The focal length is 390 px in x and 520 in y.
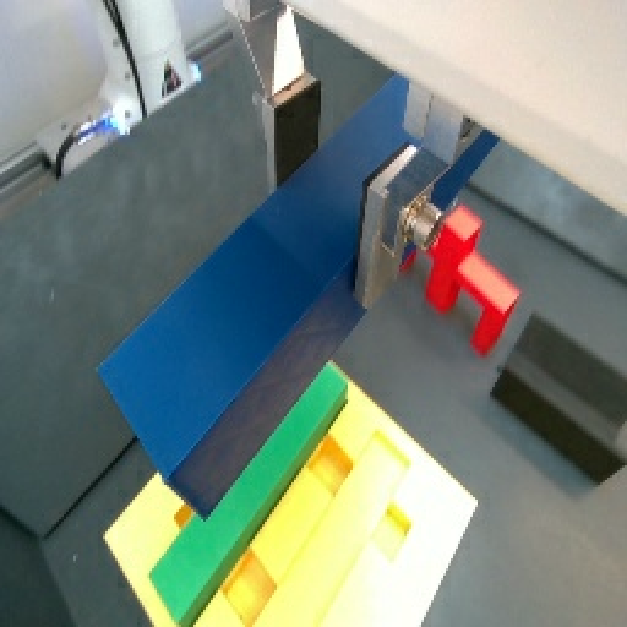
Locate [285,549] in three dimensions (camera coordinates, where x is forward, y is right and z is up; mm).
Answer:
(320, -17, -147)

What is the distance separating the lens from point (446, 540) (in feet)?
1.044

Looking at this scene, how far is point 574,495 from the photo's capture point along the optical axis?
0.382 m

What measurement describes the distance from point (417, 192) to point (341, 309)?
0.051m

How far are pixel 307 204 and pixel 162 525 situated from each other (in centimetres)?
27.4

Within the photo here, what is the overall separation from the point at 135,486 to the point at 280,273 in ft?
1.124

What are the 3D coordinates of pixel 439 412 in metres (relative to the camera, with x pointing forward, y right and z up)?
(0.430, 0.150, -0.081)

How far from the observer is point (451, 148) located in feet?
0.351

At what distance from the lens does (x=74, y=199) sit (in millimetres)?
385

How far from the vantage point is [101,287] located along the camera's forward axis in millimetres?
399

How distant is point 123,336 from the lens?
41.2cm

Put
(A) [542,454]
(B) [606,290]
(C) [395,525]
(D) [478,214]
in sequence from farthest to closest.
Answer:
1. (D) [478,214]
2. (B) [606,290]
3. (A) [542,454]
4. (C) [395,525]

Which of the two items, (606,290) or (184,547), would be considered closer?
(184,547)

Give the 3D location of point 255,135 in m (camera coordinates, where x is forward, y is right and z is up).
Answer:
(0.494, -0.065, 0.174)

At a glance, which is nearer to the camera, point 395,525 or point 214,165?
point 395,525

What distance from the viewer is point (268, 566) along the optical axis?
314 millimetres

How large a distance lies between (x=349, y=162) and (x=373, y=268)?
0.048 m

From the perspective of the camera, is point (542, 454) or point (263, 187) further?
point (263, 187)

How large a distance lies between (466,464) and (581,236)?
0.313m

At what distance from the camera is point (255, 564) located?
0.340 meters

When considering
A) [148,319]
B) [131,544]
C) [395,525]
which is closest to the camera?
[148,319]

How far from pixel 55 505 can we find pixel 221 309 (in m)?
0.359

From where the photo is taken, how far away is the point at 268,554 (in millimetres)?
318
